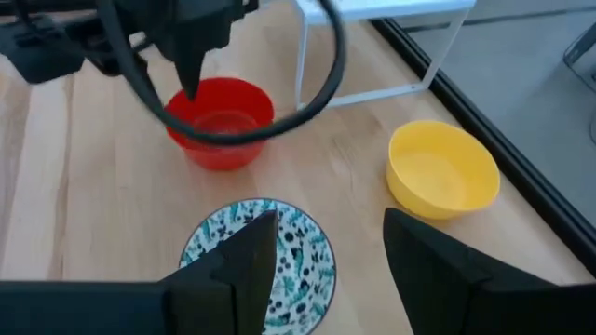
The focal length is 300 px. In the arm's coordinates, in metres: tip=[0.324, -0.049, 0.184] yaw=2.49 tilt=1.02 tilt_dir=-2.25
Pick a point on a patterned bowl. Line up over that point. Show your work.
Patterned bowl: pixel (303, 288)
Spot straight below the gripper: (302, 316)
Gap right in the image ≈ 0.001 m
Gap up in the image ≈ 0.026 m
Image right, in the arm's axes = (cos(yaw), sin(yaw)) = (cos(2.49), sin(2.49)) = (-0.795, 0.606)
Image up, in the arm's axes = (-sin(yaw), cos(yaw)) = (-0.606, -0.795)
Move = gap right · image right + gap up · image up = 0.001 · (-0.795, 0.606) + 0.026 · (-0.606, -0.795) = (-0.017, -0.020) m
New position = tip + move = (0.324, -0.049) + (-0.017, -0.020) = (0.307, -0.069) m
Length of the move = √((-0.017)² + (-0.020)²) = 0.026 m
Lined up before the move (within 0.02 m)? 0.026 ≥ 0.02, so no
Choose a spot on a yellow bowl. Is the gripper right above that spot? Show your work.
Yellow bowl: pixel (441, 166)
Spot straight below the gripper: (302, 316)
Gap right in the image ≈ 0.173 m
Gap up in the image ≈ 0.180 m
Image right, in the arm's axes = (cos(yaw), sin(yaw)) = (cos(2.49), sin(2.49)) = (-0.795, 0.606)
Image up, in the arm's axes = (-sin(yaw), cos(yaw)) = (-0.606, -0.795)
Move = gap right · image right + gap up · image up = 0.173 · (-0.795, 0.606) + 0.180 · (-0.606, -0.795) = (-0.247, -0.038) m
New position = tip + move = (0.324, -0.049) + (-0.247, -0.038) = (0.077, -0.087) m
Length of the move = √((-0.247)² + (-0.038)²) = 0.250 m
Lined up (within 0.02 m)? 0.250 ≥ 0.02, so no
